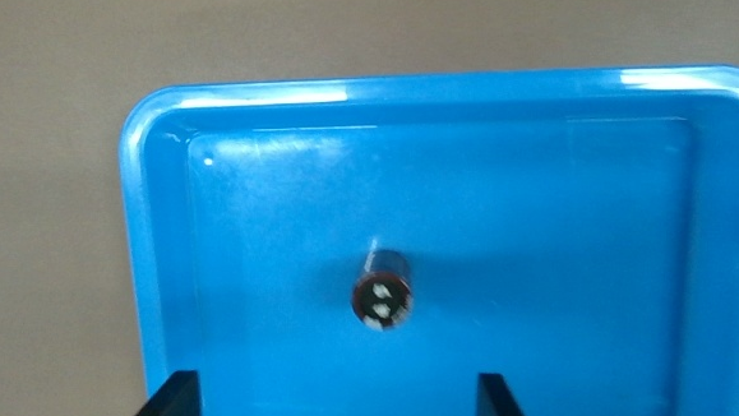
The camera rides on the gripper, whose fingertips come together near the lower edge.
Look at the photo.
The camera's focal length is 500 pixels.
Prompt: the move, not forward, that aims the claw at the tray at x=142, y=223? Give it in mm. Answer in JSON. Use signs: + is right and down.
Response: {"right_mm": -112, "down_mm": -49}

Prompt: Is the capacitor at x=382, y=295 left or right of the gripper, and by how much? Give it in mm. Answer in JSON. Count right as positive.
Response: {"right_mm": 17}

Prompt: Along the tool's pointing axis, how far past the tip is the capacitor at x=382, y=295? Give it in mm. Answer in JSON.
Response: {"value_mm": 83}

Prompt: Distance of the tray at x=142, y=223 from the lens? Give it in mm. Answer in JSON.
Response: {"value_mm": 265}

